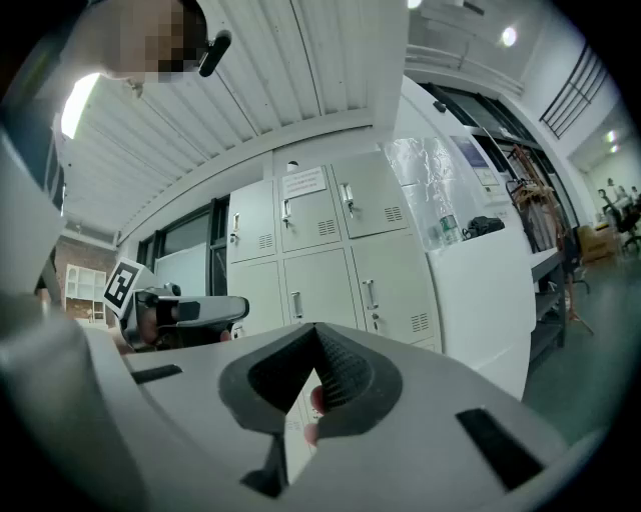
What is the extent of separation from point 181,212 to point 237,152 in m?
1.480

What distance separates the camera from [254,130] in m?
1.301

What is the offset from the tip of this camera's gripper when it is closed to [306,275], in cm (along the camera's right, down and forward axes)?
(-4.4, 4.3, 50.3)

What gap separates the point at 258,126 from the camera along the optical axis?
1.272 metres

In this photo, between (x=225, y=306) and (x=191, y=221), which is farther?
(x=191, y=221)

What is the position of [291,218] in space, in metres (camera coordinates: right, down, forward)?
(-0.127, -0.156, 0.683)

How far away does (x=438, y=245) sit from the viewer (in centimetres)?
54.0

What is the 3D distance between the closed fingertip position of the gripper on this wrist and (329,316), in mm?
492

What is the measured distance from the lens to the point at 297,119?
4.185ft

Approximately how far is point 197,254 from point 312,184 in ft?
6.590

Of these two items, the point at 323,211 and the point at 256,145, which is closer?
the point at 323,211

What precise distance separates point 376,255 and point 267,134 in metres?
1.716

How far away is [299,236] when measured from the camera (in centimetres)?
65.5

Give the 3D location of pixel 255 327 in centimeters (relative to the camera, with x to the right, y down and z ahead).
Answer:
(-28.1, 33.4, 59.8)

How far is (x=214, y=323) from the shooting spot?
0.133 metres

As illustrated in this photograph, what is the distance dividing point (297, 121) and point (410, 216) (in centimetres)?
155.9

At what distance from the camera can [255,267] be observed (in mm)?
662

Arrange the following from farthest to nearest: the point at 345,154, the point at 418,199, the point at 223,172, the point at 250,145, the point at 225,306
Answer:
the point at 223,172, the point at 250,145, the point at 345,154, the point at 418,199, the point at 225,306

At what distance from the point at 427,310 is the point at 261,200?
2.976ft

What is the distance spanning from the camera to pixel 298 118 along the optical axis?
1.268 metres

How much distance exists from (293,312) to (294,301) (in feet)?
0.149

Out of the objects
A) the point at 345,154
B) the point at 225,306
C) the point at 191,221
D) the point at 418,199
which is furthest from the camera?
the point at 191,221

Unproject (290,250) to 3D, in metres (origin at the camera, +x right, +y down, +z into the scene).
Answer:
(-0.124, -0.007, 0.648)

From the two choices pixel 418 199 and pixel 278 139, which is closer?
pixel 418 199

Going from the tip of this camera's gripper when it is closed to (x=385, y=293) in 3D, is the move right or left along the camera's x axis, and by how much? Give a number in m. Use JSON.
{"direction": "right", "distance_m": 0.255}

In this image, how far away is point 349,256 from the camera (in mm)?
595

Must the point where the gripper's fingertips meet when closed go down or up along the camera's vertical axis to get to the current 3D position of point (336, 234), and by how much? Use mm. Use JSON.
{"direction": "up", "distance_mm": 127}
